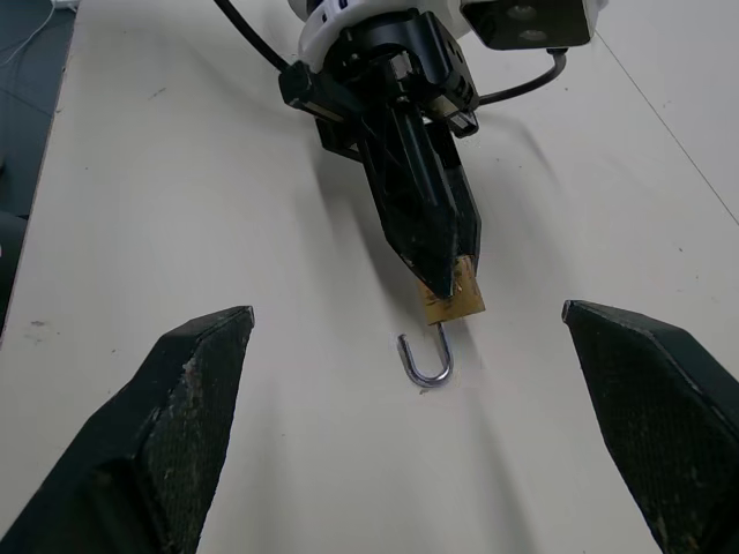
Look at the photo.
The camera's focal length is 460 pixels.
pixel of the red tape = no red tape visible
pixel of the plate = not in the image
range to the brass padlock (inches) = 7.3
pixel of the silver shackle = (427, 362)
